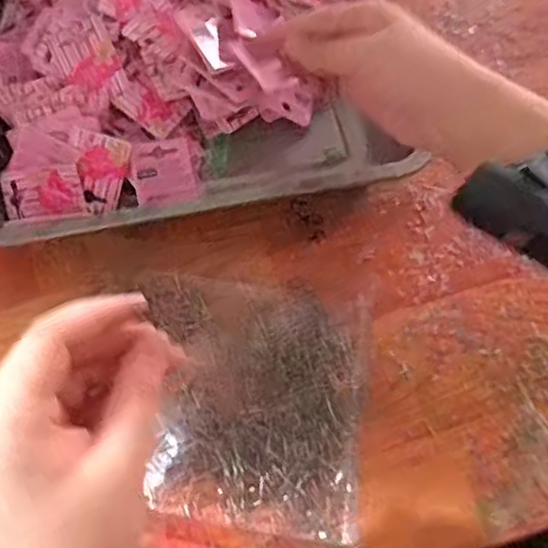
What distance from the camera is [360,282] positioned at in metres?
0.485

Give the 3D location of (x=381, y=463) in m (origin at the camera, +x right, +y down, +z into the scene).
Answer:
(0.067, 0.120, 0.431)

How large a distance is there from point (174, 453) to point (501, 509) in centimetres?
20.3

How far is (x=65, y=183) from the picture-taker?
0.489 m

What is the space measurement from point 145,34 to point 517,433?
39.2 cm

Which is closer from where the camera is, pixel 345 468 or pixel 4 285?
pixel 345 468

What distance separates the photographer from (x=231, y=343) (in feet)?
1.507

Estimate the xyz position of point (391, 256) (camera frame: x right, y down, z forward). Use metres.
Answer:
(0.085, -0.013, 0.497)

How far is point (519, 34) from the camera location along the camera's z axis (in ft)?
1.888

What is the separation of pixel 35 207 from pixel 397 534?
1.106 ft

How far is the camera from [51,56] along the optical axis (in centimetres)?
49.5

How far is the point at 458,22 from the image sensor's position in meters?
0.589

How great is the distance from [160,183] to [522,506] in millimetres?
326

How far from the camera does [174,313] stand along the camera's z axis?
1.531 ft

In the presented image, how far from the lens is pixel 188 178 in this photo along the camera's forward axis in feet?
1.642

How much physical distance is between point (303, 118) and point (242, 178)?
7.5 centimetres

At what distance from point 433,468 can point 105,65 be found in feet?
1.211

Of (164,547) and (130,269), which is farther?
(130,269)

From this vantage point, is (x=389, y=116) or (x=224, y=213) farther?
(x=224, y=213)

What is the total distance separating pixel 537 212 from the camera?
0.349m

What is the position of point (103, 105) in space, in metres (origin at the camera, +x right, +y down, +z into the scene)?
(-0.130, -0.128, 0.495)
